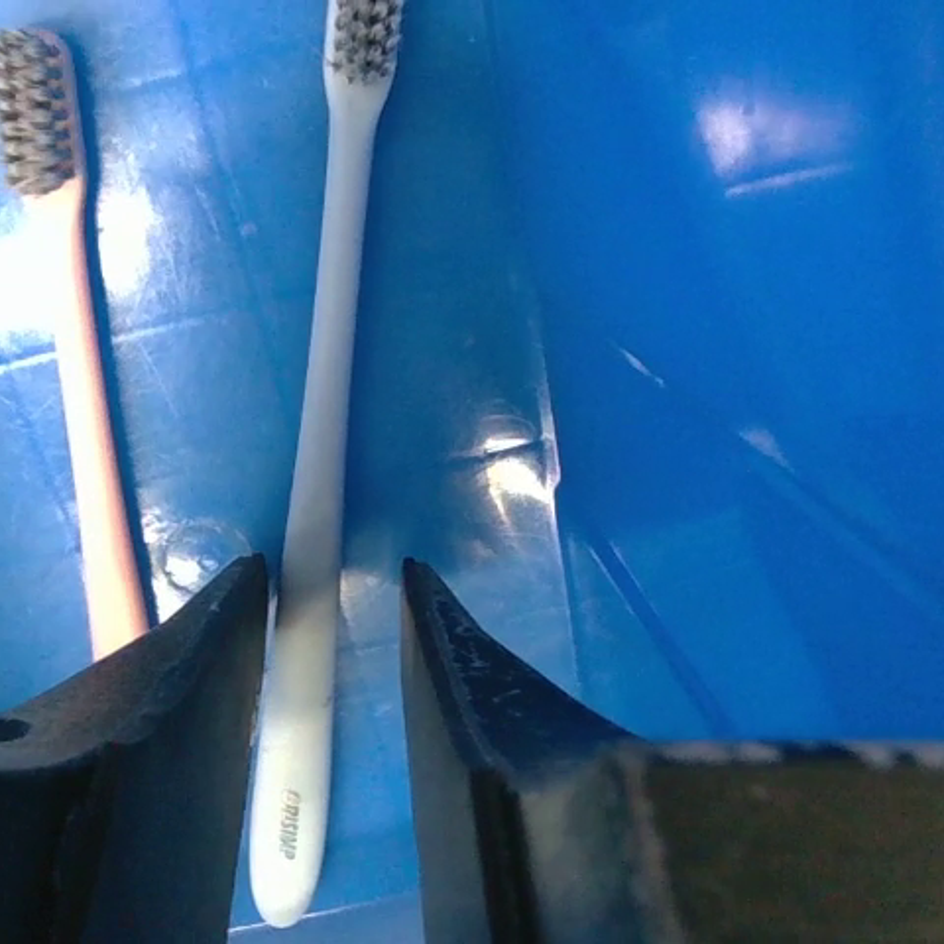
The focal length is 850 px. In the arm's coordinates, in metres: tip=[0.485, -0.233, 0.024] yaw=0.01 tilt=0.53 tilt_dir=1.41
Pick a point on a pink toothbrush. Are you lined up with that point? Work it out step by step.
Pink toothbrush: pixel (93, 453)
Spot straight below the gripper: (332, 575)
Gap right in the image ≈ -0.039 m
Gap up in the image ≈ 0.023 m
Image right, in the arm's axes = (cos(yaw), sin(yaw)) = (cos(0.01), sin(0.01)) = (1.000, 0.010)
Image up, in the arm's axes = (-sin(yaw), cos(yaw)) = (-0.010, 1.000)
Move = gap right × image right + gap up × image up = -0.039 × (1.000, 0.010) + 0.023 × (-0.010, 1.000) = (-0.039, 0.023) m
Goal = tip + move = (0.485, -0.233) + (-0.039, 0.023) = (0.446, -0.210) m
Length of the move = √((-0.039)² + 0.023²) = 0.045 m
Lined up (within 0.02 m)? 0.045 ≥ 0.02, so no
